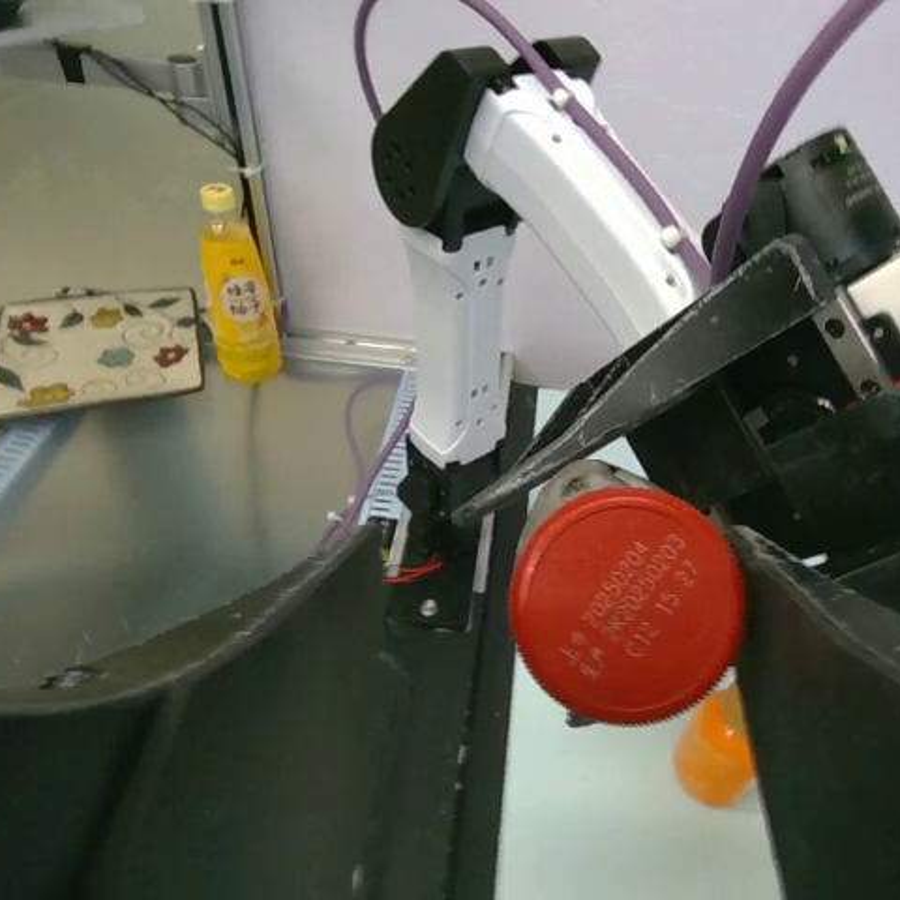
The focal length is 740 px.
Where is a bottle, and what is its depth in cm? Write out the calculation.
Position in the image: (237, 291)
Edges: (219, 184), (255, 383)
Apparent span = √((255 - 219)² + (383 - 184)²) = 202 px
Physical span ≈ 21.8 cm
Depth = focal length × physical span / apparent span = 740 × 21.8 / 202 = 79.9 cm
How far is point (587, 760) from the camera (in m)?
0.574
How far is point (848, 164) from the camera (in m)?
0.266
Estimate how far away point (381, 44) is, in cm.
69.7
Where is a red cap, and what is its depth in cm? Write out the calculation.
Position in the image: (629, 589)
Edges: (555, 698), (699, 513)
Apparent span = √((699 - 555)² + (698 - 513)²) = 234 px
Physical span ≈ 3.8 cm
Depth = focal length × physical span / apparent span = 740 × 3.8 / 234 = 12.0 cm
